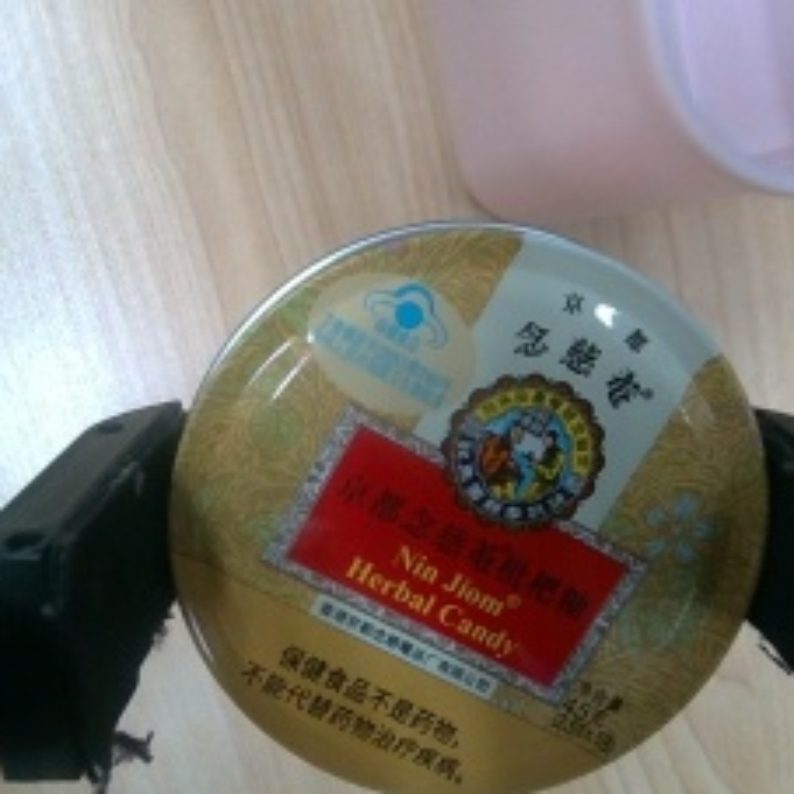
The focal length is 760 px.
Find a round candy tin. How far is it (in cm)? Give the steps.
Pixel: (470, 498)
Endpoints: (173, 510), (764, 510)
Size in pixels = 764 − 173 = 591 px
Physical size ≈ 6.6 cm
Depth = focal length × physical size ÷ size in pixels = 760 × 6.6 ÷ 591 = 8.5 cm
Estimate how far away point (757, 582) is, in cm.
9.0
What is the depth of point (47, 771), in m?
0.070
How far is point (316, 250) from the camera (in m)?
0.221
